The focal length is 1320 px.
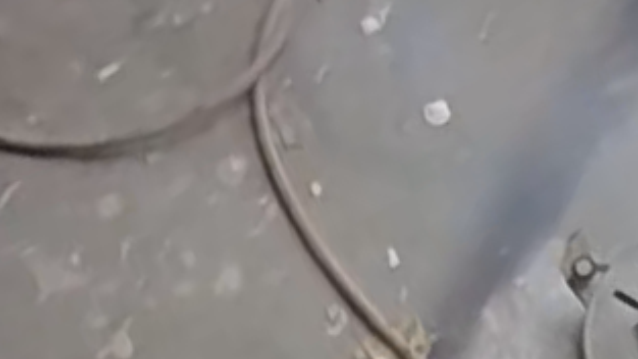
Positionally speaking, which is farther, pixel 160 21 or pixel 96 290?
pixel 160 21

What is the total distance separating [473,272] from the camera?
4.427 feet

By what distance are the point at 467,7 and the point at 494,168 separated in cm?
20.2

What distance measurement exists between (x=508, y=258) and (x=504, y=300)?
46 millimetres

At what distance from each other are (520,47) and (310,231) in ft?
1.026

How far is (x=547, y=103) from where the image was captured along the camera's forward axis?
1.402 m

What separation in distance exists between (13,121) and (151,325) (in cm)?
29.4

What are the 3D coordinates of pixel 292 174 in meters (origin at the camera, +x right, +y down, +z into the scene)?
(-0.028, -0.005, 1.396)

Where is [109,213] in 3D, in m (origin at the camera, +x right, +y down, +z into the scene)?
(-0.220, 0.035, 1.393)

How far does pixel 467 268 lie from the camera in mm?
1350

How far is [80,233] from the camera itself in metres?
1.379

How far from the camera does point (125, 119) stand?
1.438m

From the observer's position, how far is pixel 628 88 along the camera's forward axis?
4.614 ft

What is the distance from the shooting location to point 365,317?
4.371 feet

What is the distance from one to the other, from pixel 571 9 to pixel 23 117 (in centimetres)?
61.5

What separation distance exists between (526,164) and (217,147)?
0.329 metres

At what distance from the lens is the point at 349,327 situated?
132.4cm

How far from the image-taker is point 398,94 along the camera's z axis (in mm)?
1426

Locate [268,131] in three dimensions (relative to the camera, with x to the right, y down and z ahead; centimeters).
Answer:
(-5.5, -5.1, 142.2)
